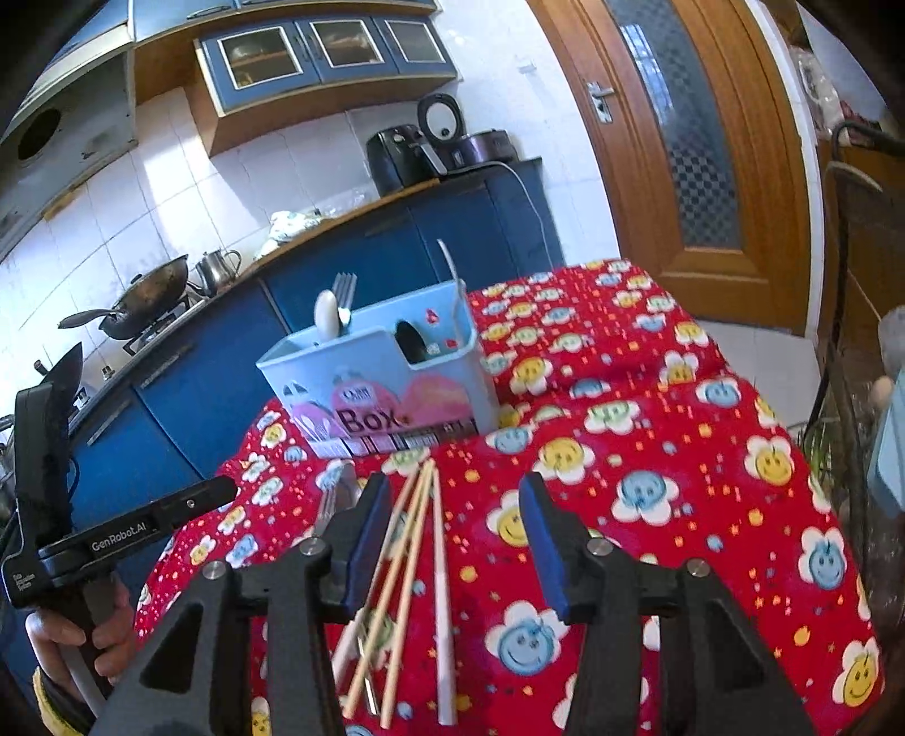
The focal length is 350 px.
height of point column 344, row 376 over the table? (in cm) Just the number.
8
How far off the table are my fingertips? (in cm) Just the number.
7
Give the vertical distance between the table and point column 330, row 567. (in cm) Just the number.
11
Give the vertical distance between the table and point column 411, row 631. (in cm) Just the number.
0
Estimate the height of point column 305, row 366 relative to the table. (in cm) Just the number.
10
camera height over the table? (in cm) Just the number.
17
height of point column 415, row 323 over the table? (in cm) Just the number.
8
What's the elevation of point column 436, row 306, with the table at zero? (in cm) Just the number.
9
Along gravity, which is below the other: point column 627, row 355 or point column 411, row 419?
point column 627, row 355
